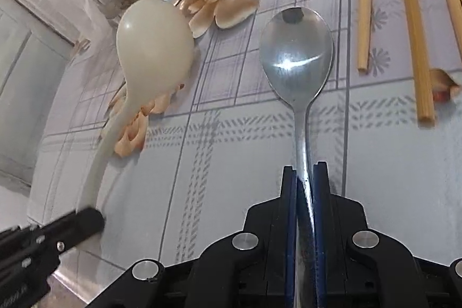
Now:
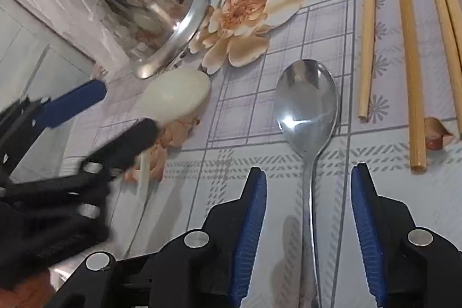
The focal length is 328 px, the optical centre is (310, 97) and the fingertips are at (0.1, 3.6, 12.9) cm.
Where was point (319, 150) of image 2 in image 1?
[312, 98]
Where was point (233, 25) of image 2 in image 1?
out of view
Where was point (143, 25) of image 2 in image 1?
out of view
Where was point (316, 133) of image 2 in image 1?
[314, 78]
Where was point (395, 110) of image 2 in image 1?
[397, 62]
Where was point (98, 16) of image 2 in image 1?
out of view
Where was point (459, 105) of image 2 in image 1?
out of view
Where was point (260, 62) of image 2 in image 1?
[249, 22]
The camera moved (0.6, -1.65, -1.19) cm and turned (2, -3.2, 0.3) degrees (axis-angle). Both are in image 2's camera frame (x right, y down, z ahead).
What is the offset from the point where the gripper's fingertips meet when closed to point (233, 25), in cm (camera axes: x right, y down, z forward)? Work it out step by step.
Match in image 1: out of view, so can't triangulate
Depth ≈ 25.7 cm
Right of the camera ≈ -6.3 cm
Down from the camera ≈ -5.8 cm
From the fingertips = (right, down, depth) − fingertips = (-6.3, -5.8, 25.7) − (0.1, 3.6, 12.9) = (-6.4, -9.4, 12.8) cm
Between the fingers? no
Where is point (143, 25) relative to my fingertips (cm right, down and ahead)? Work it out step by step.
Match in image 1: out of view, so can't triangulate
Depth ≈ 26.3 cm
Right of the camera ≈ -15.1 cm
Down from the camera ≈ -6.5 cm
From the fingertips = (right, down, depth) − fingertips = (-15.1, -6.5, 26.3) − (0.1, 3.6, 12.9) = (-15.2, -10.1, 13.4) cm
Between the fingers? no
